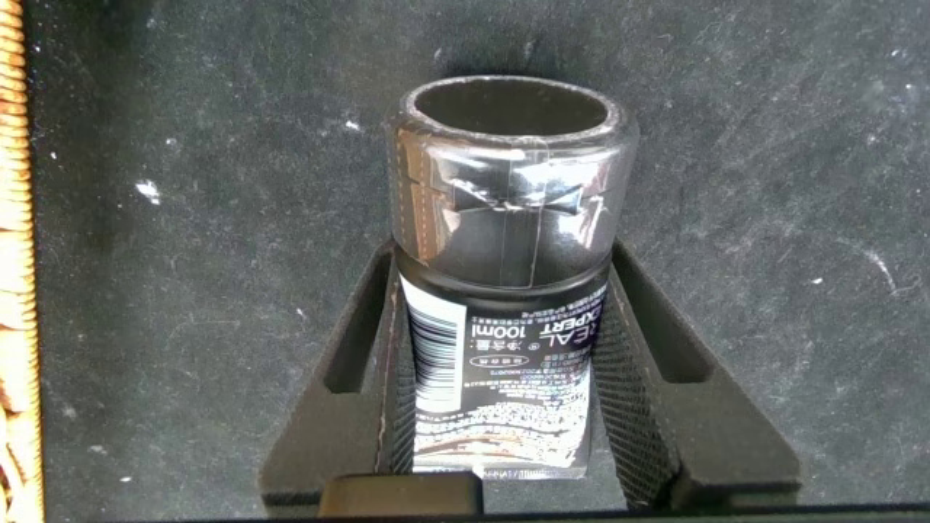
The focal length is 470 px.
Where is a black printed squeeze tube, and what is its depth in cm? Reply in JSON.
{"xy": [512, 146], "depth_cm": 7.1}
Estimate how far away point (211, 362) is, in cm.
14.3
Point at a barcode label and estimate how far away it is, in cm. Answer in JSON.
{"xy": [438, 314], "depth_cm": 8.9}
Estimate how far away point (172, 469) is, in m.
0.163
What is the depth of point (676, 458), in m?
0.063
